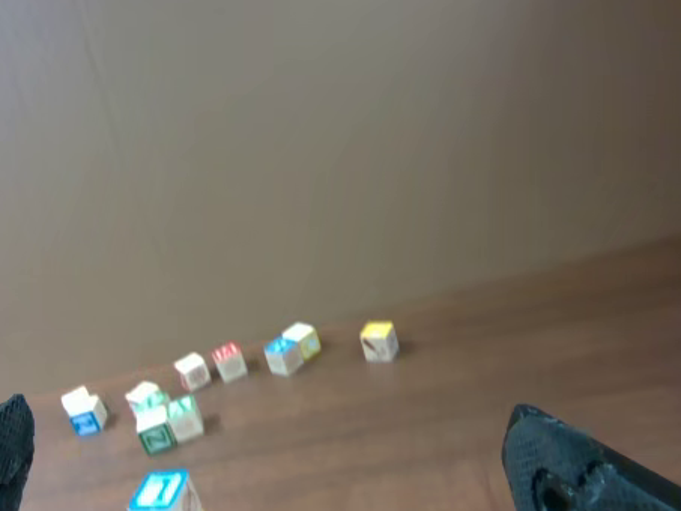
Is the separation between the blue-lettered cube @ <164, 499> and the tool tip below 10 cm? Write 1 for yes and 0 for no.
0
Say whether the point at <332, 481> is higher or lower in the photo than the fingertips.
lower
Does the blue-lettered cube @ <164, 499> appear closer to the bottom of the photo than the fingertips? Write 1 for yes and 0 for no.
1
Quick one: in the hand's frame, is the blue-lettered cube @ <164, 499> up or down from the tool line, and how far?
down: 18.3 cm
